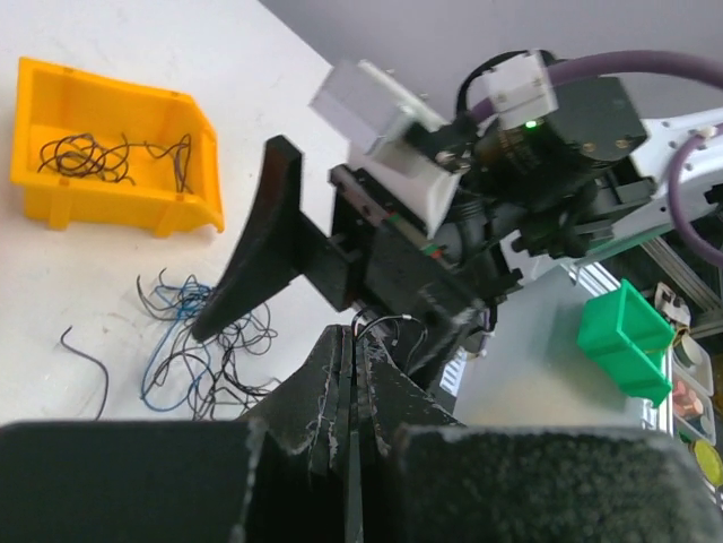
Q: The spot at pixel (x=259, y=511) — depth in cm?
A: 3.7 centimetres.
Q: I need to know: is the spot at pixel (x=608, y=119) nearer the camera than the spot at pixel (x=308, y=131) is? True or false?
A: True.
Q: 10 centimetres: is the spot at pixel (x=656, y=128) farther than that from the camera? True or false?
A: True.
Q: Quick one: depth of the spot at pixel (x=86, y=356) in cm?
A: 40.6 centimetres.
